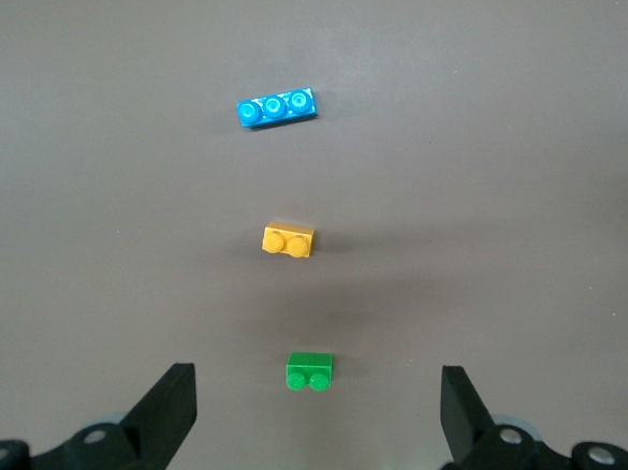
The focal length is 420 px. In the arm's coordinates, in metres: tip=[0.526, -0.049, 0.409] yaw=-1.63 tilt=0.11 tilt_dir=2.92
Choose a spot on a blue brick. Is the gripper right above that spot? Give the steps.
Blue brick: at (292, 105)
Where the gripper would land: (344, 201)
Gap right in the image ≈ -0.059 m
Gap up in the image ≈ 0.127 m
Image right, in the arm's axes = (cos(yaw), sin(yaw)) = (cos(-1.63), sin(-1.63)) = (-0.059, -0.998)
Image up, in the arm's axes = (-sin(yaw), cos(yaw)) = (0.998, -0.059)
Move = gap right × image right + gap up × image up = -0.059 × (-0.059, -0.998) + 0.127 × (0.998, -0.059) = (0.130, 0.051) m
New position = tip + move = (0.526, -0.049) + (0.130, 0.051) = (0.656, 0.002) m
Length of the move = √(0.130² + 0.051²) = 0.140 m
Lined up (within 0.02 m)? 0.140 ≥ 0.02, so no
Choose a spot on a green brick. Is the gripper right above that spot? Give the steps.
Green brick: at (306, 367)
Where the gripper would land: (344, 201)
Gap right in the image ≈ -0.059 m
Gap up in the image ≈ -0.228 m
Image right, in the arm's axes = (cos(yaw), sin(yaw)) = (cos(-1.63), sin(-1.63)) = (-0.059, -0.998)
Image up, in the arm's axes = (-sin(yaw), cos(yaw)) = (0.998, -0.059)
Move = gap right × image right + gap up × image up = -0.059 × (-0.059, -0.998) + (-0.228) × (0.998, -0.059) = (-0.224, 0.072) m
New position = tip + move = (0.526, -0.049) + (-0.224, 0.072) = (0.302, 0.023) m
Length of the move = √((-0.224)² + 0.072²) = 0.235 m
Lined up (within 0.02 m)? 0.235 ≥ 0.02, so no
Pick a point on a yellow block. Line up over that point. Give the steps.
Yellow block: at (282, 238)
Where the gripper would land: (344, 201)
Gap right in the image ≈ -0.080 m
Gap up in the image ≈ -0.040 m
Image right, in the arm's axes = (cos(yaw), sin(yaw)) = (cos(-1.63), sin(-1.63)) = (-0.059, -0.998)
Image up, in the arm's axes = (-sin(yaw), cos(yaw)) = (0.998, -0.059)
Move = gap right × image right + gap up × image up = -0.080 × (-0.059, -0.998) + (-0.040) × (0.998, -0.059) = (-0.035, 0.082) m
New position = tip + move = (0.526, -0.049) + (-0.035, 0.082) = (0.491, 0.033) m
Length of the move = √((-0.035)² + 0.082²) = 0.089 m
Lined up already (within 0.02 m)? 0.089 ≥ 0.02, so no
